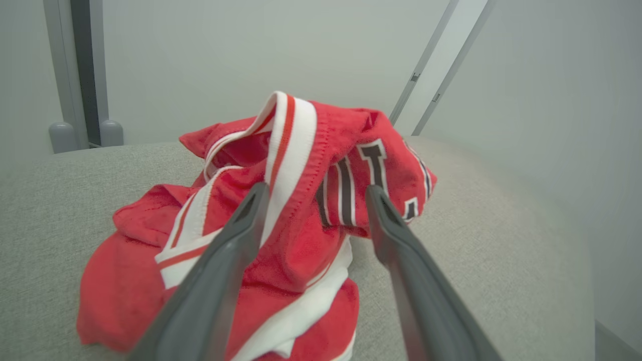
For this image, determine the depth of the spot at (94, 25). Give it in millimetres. Approx. 380 millimetres
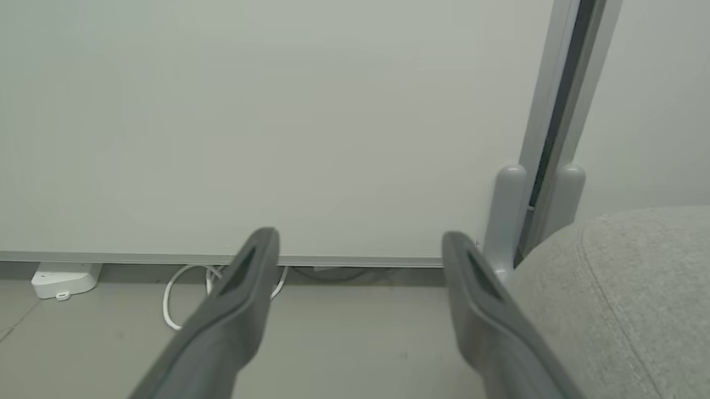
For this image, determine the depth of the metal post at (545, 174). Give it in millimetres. Approx. 561 millimetres
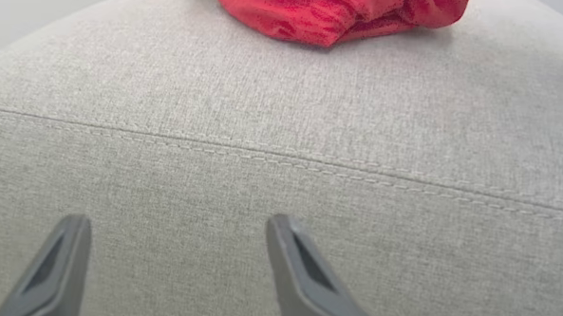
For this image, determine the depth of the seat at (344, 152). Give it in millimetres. Approx. 238 millimetres
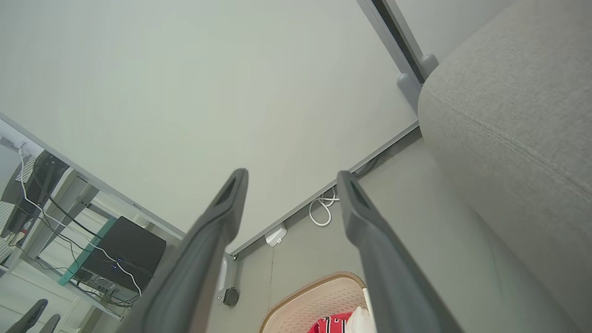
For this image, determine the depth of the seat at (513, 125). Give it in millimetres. Approx. 212 millimetres
